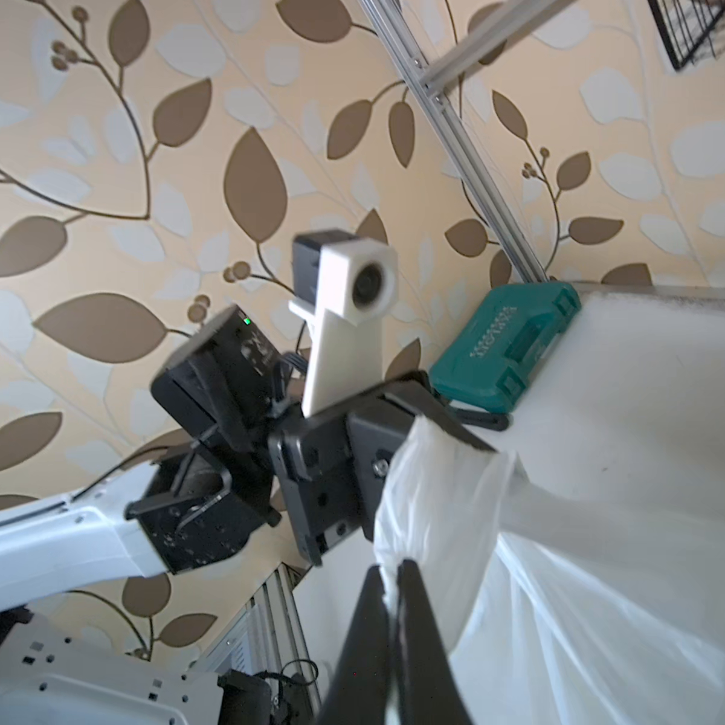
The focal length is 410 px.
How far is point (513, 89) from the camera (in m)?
0.589
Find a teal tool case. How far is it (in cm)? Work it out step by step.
Pixel: (483, 371)
Edge pixels: (463, 402), (542, 282)
Apparent size = √((542 - 463)² + (402 - 282)²) = 144 px
True size ≈ 24.4 cm
Depth = focal length × true size / apparent size = 410 × 24.4 / 144 = 69.5 cm
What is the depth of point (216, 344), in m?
0.245
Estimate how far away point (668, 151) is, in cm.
47.6
